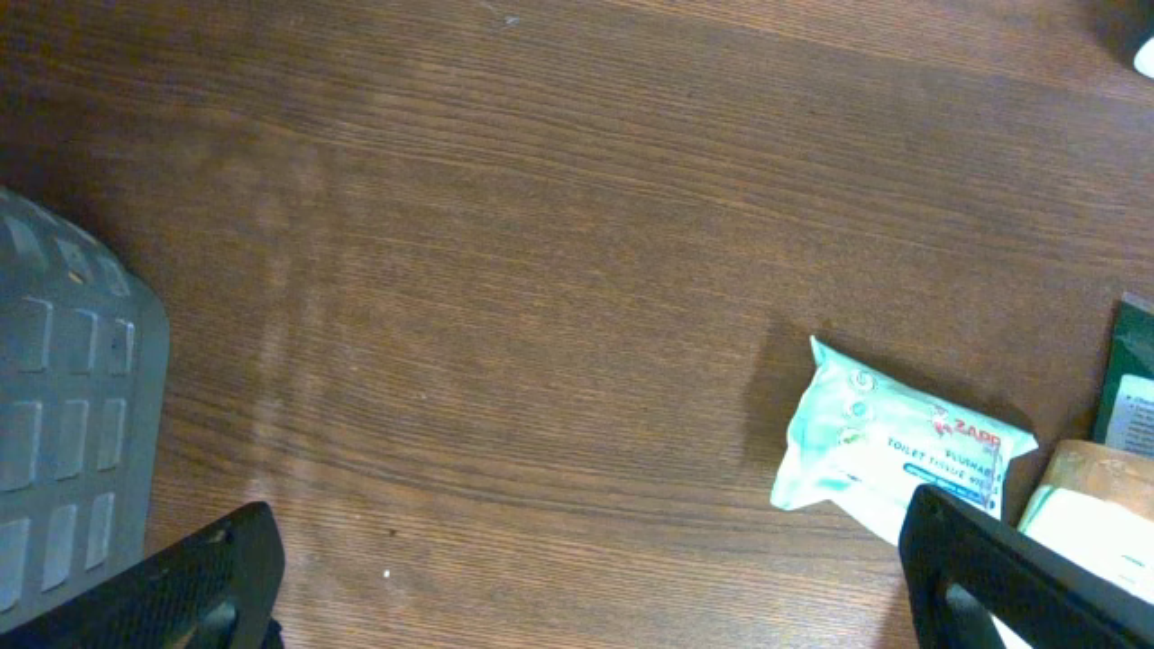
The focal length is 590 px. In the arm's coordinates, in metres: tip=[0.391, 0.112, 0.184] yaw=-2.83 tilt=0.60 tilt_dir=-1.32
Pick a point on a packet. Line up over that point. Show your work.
Packet: pixel (884, 440)
Where the gripper would land: (558, 452)
Gap right in the picture ≈ 0.148 m
Gap up in the picture ≈ 0.008 m
Picture right, in the arm's axes = (cos(yaw), sin(yaw)) = (cos(-2.83), sin(-2.83)) = (-0.952, -0.307)
Picture up, in the arm's axes = (-sin(yaw), cos(yaw)) = (0.307, -0.952)
Move = gap right * picture right + gap up * picture up = 0.148 * (-0.952, -0.307) + 0.008 * (0.307, -0.952) = (-0.138, -0.053) m
Goal = tip + move = (0.391, 0.112) + (-0.138, -0.053) = (0.253, 0.059) m
Length of the move = sqrt((-0.138)^2 + (-0.053)^2) = 0.148 m
Lined up already (within 0.02 m)? 0.148 >= 0.02, so no
